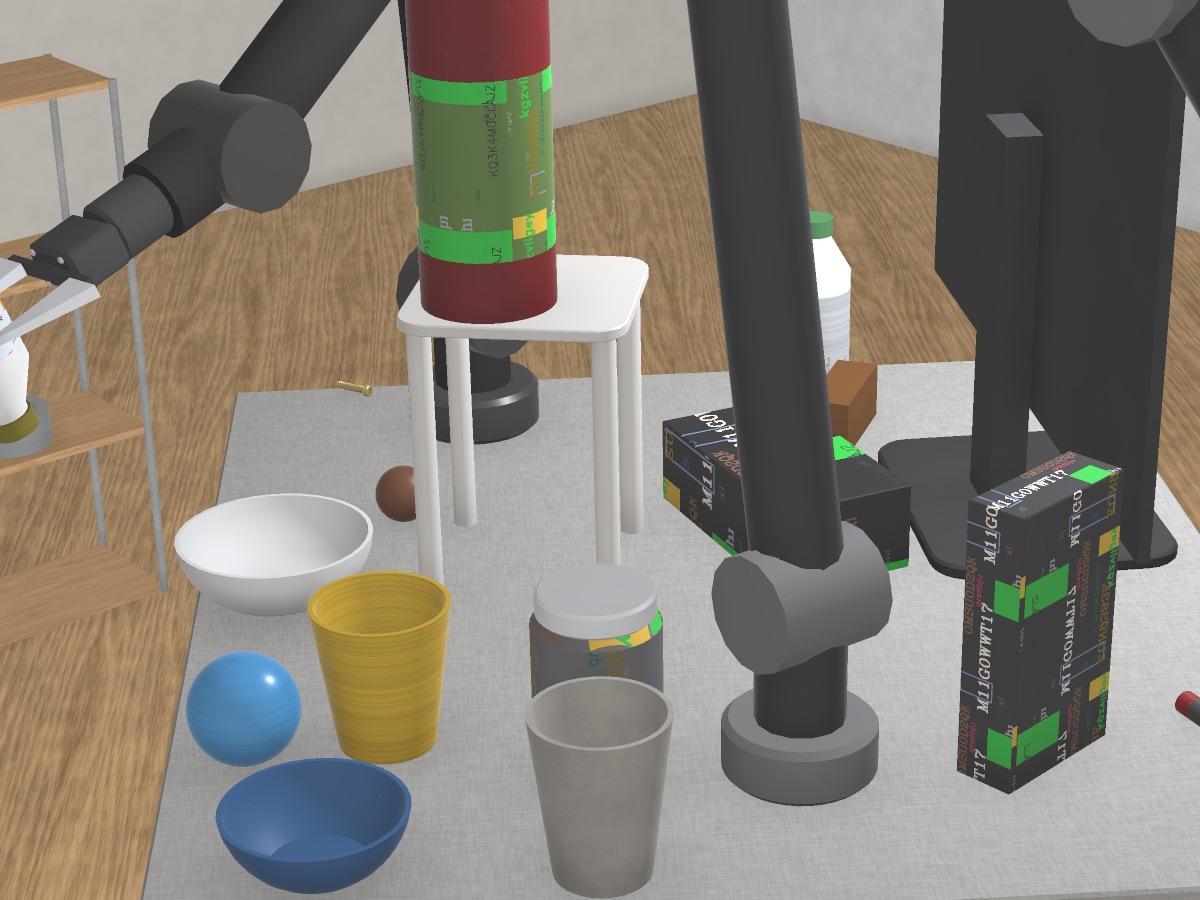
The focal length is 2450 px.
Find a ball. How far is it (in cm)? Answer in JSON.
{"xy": [243, 709], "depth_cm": 139.1}
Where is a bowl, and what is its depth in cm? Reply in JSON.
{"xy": [272, 550], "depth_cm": 166.6}
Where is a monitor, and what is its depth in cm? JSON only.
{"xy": [1051, 262], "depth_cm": 160.3}
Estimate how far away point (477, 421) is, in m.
1.845
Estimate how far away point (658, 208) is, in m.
5.010
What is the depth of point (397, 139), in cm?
528.7
